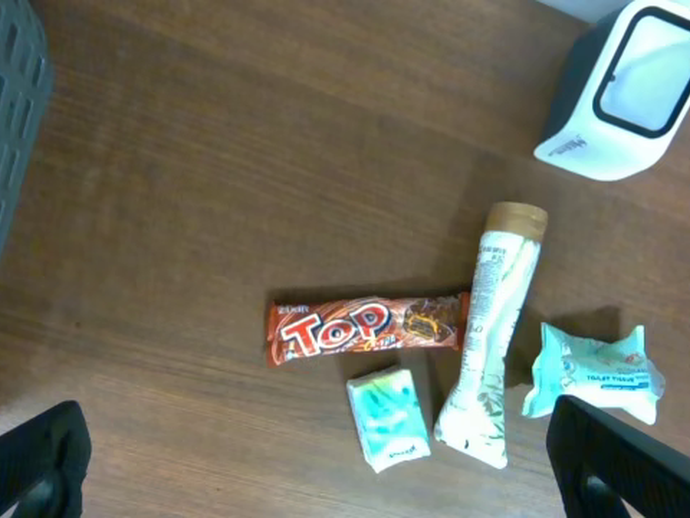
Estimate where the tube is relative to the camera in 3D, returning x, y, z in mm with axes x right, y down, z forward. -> (123, 129, 381)
